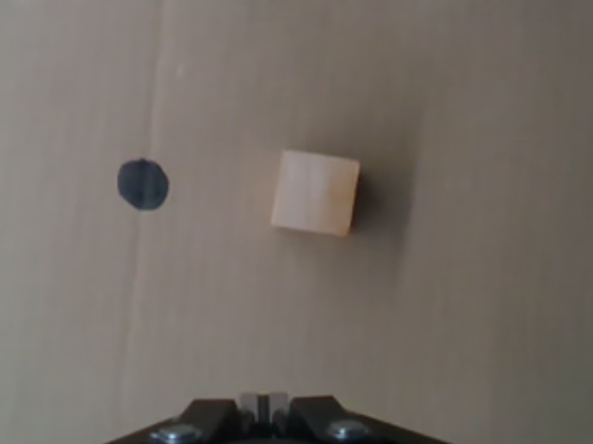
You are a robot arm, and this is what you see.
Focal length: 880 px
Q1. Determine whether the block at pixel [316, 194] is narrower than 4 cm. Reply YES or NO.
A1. YES

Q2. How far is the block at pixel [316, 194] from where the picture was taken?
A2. roughly 33.9 cm

